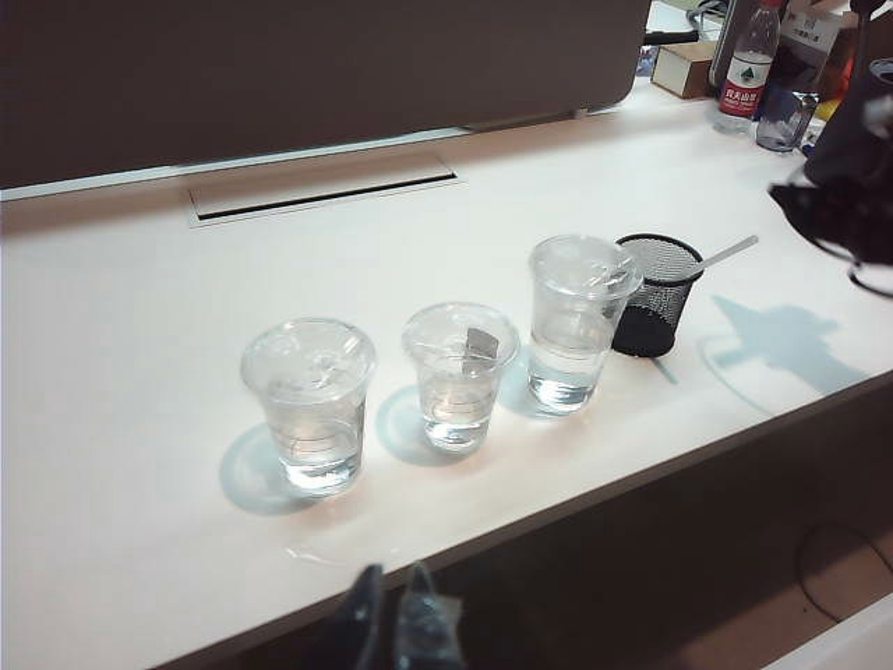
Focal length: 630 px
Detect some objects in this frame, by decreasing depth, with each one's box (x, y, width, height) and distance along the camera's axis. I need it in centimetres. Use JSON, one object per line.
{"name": "small cardboard box", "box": [652, 40, 64, 59], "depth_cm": 127.3}
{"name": "plastic water bottle", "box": [714, 0, 67, 134], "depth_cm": 108.9}
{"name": "clear drinking glass", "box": [756, 88, 62, 64], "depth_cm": 106.8}
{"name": "black mesh pen holder", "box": [613, 233, 90, 124], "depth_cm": 65.5}
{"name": "clear drinking glass", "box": [529, 234, 114, 181], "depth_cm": 51.1}
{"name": "clear drinking glass", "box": [402, 303, 117, 151], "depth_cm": 50.7}
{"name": "clear drinking glass", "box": [241, 318, 136, 178], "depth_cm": 44.9}

